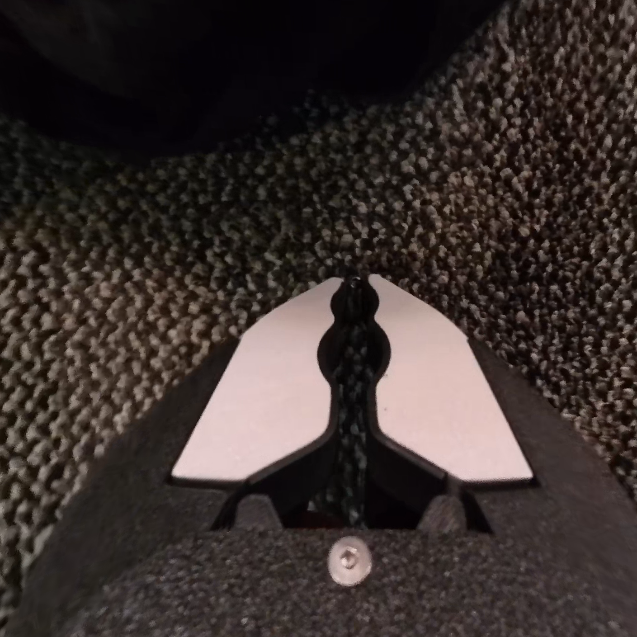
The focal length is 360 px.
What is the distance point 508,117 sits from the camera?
145mm

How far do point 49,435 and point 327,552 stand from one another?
144 mm

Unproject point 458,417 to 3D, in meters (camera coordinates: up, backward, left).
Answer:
(-0.020, -0.072, -0.029)

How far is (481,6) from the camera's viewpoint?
4.07 inches

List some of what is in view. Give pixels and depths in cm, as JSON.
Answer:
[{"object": "speckled carpet", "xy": [555, 249], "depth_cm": 14.4}]

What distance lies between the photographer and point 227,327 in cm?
15.0

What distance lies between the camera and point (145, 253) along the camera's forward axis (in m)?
0.151

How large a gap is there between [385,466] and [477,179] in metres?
0.127

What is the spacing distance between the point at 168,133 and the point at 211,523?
11.1 centimetres

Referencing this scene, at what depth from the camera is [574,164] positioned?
0.470 ft

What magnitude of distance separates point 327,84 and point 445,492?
0.141 metres

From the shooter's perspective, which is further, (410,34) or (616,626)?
(410,34)

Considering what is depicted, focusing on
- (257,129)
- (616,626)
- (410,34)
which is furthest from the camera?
(257,129)

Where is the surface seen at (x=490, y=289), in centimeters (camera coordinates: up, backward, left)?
(1.2, -14.5, -7.3)

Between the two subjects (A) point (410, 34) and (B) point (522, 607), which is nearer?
(B) point (522, 607)

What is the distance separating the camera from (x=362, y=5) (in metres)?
0.094

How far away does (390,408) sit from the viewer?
76 mm

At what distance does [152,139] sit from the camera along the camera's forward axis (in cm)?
12.0
